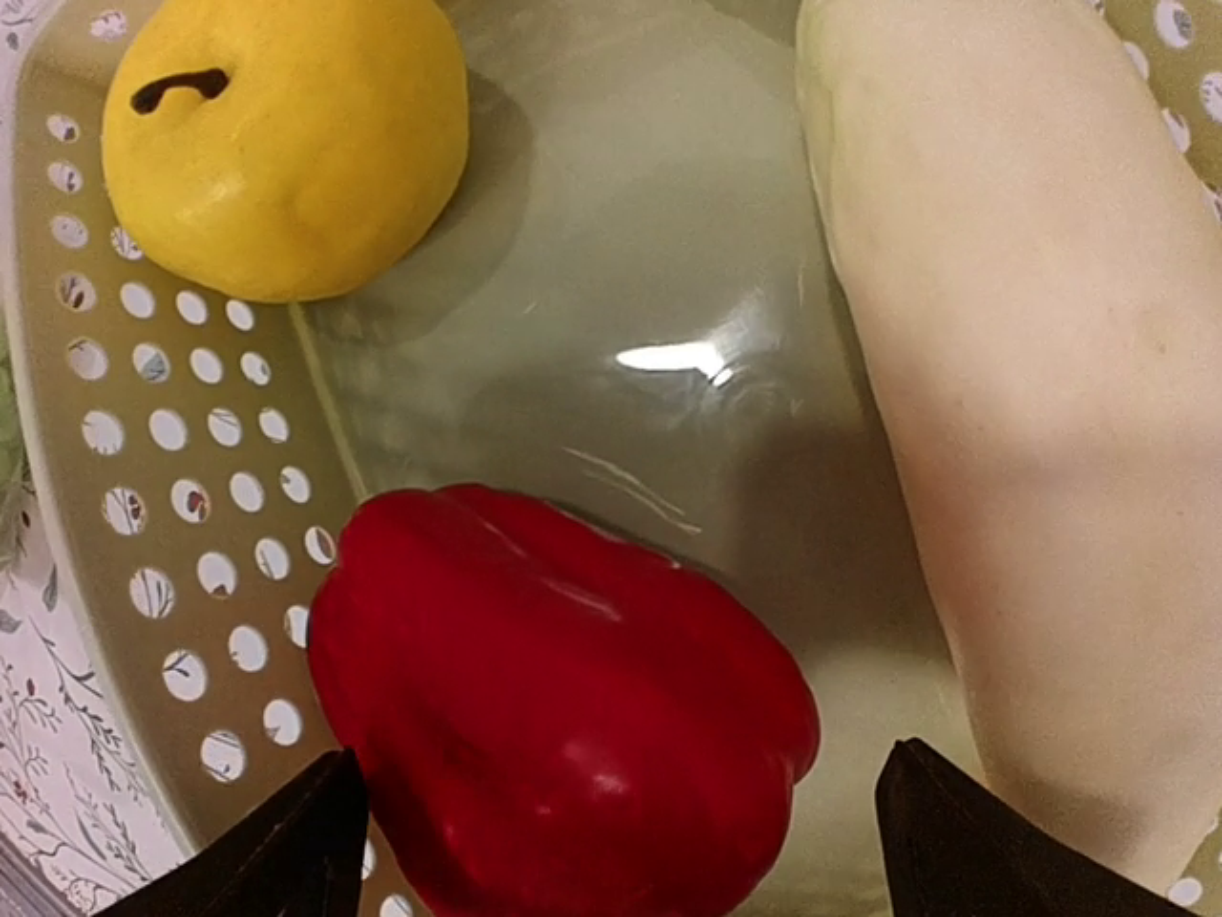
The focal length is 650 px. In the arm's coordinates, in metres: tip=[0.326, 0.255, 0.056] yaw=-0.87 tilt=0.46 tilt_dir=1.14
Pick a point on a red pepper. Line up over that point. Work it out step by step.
Red pepper: at (552, 707)
Going straight down, the gripper lands at: (622, 788)
Offset right in the picture ≈ -0.005 m
Offset up in the picture ≈ 0.021 m
Picture right, in the arm's axes = (cos(yaw), sin(yaw)) = (cos(-0.87), sin(-0.87)) = (0.645, -0.764)
Picture up, in the arm's axes = (-sin(yaw), cos(yaw)) = (0.764, 0.645)
Move = offset right * picture right + offset up * picture up = -0.005 * (0.645, -0.764) + 0.021 * (0.764, 0.645) = (0.013, 0.017) m
Target = tip + move = (0.326, 0.255) + (0.013, 0.017) = (0.339, 0.272) m
Distance to move = sqrt(0.013^2 + 0.017^2) = 0.021 m
Lined up to begin with (within 0.02 m)? 0.021 >= 0.02, so no
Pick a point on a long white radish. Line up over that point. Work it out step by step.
Long white radish: at (1032, 384)
Going straight down, the gripper lands at: (622, 788)
Offset right in the picture ≈ 0.058 m
Offset up in the picture ≈ 0.061 m
Picture right, in the arm's axes = (cos(yaw), sin(yaw)) = (cos(-0.87), sin(-0.87)) = (0.645, -0.764)
Picture up, in the arm's axes = (-sin(yaw), cos(yaw)) = (0.764, 0.645)
Move = offset right * picture right + offset up * picture up = 0.058 * (0.645, -0.764) + 0.061 * (0.764, 0.645) = (0.084, -0.005) m
Target = tip + move = (0.326, 0.255) + (0.084, -0.005) = (0.410, 0.250) m
Distance to move = sqrt(0.084^2 + (-0.005)^2) = 0.084 m
Lined up to begin with (within 0.02 m)? 0.084 >= 0.02, so no
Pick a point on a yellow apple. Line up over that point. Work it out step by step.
Yellow apple: at (287, 144)
Going straight down, the gripper lands at: (622, 788)
Offset right in the picture ≈ -0.048 m
Offset up in the picture ≈ 0.102 m
Picture right, in the arm's axes = (cos(yaw), sin(yaw)) = (cos(-0.87), sin(-0.87)) = (0.645, -0.764)
Picture up, in the arm's axes = (-sin(yaw), cos(yaw)) = (0.764, 0.645)
Move = offset right * picture right + offset up * picture up = -0.048 * (0.645, -0.764) + 0.102 * (0.764, 0.645) = (0.047, 0.102) m
Target = tip + move = (0.326, 0.255) + (0.047, 0.102) = (0.373, 0.357) m
Distance to move = sqrt(0.047^2 + 0.102^2) = 0.112 m
Lined up to begin with (within 0.02 m)? 0.112 >= 0.02, so no
